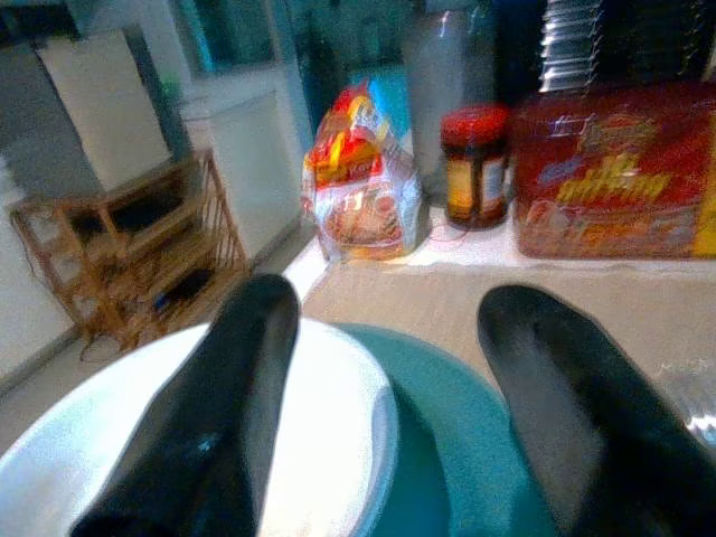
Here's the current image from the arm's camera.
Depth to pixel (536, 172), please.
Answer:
34.5 cm
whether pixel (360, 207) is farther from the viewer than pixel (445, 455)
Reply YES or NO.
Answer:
YES
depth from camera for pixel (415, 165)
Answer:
42.6 cm
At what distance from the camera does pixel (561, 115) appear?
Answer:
33.4 cm
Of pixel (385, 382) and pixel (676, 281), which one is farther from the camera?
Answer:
Pixel (676, 281)
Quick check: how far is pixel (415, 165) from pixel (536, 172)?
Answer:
11.7 cm
